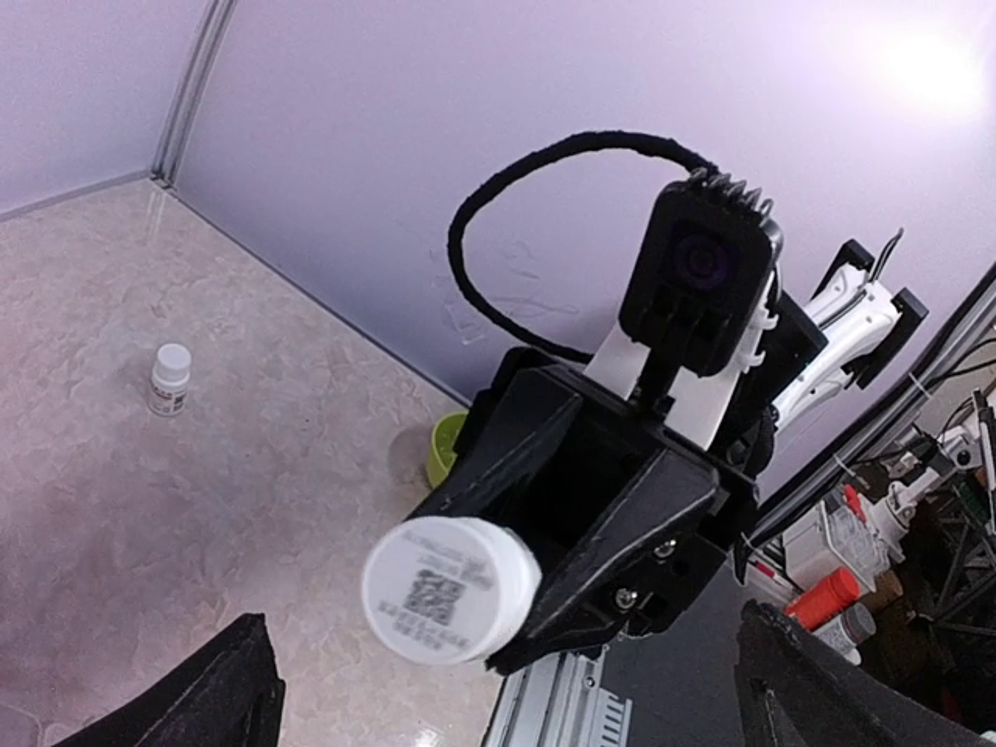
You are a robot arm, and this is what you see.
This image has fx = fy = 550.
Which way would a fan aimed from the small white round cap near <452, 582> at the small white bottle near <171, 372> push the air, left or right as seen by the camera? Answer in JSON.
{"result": "left"}

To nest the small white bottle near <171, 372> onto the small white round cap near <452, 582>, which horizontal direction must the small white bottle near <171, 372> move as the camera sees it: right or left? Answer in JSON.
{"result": "right"}

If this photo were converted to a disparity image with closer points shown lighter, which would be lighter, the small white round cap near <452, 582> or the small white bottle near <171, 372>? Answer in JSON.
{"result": "the small white round cap"}

